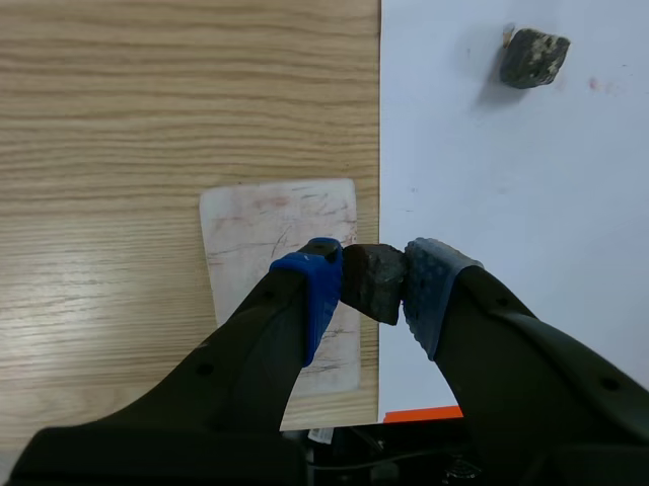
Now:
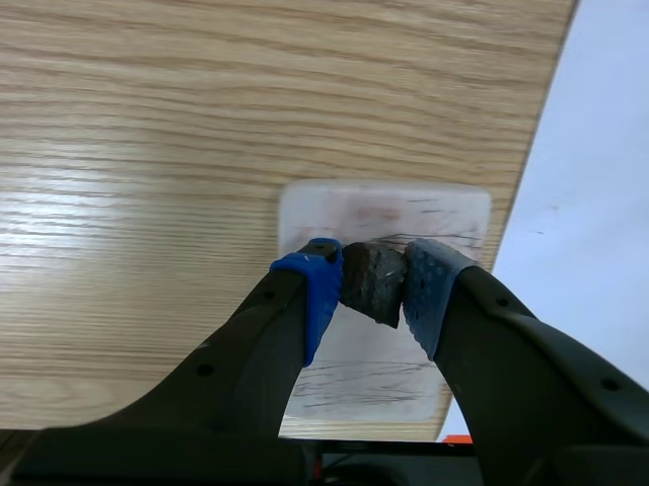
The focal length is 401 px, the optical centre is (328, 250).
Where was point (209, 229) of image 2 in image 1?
[154, 235]
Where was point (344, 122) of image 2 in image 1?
[242, 142]
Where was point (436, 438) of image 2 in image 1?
[377, 418]
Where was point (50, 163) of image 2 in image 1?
[31, 196]
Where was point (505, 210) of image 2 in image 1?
[375, 196]
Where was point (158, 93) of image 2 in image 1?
[108, 136]
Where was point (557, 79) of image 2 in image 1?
[383, 97]
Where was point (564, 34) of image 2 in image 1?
[379, 68]
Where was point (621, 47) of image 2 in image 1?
[419, 72]
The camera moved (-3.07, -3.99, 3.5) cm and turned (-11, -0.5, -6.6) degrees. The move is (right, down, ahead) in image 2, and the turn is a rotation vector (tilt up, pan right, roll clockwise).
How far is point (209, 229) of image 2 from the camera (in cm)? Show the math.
In image 1: (154, 235)
Lens distortion: small
Without the rotation = (154, 235) rotated by (11, 0.5, 6.6) degrees = (160, 136)
Disparity in y = 136 − 229 = -93 px
Pixels from centre = 136 − 250 = -114 px
Depth = (focal length × move down − pixels from centre × move ahead) / disparity = (401 × (-3.99) − (-114) × 3.5) / (-93) = (-1599.99 − (-399)) / (-93) = -1200.99 / (-93) = 12.9 cm
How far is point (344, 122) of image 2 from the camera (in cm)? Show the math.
In image 1: (242, 142)
Lens distortion: small
Without the rotation = (242, 142) rotated by (11, 0.5, 6.6) degrees = (258, 44)
Disparity in x = 258 − 344 = -86 px
Pixels from centre = 258 − 328 = -70 px
Depth = (focal length × move right − pixels from centre × move ahead) / disparity = (401 × (-3.07) − (-70) × 3.5) / (-86) = (-1231.07 − (-245)) / (-86) = -986.07 / (-86) = 11.5 cm
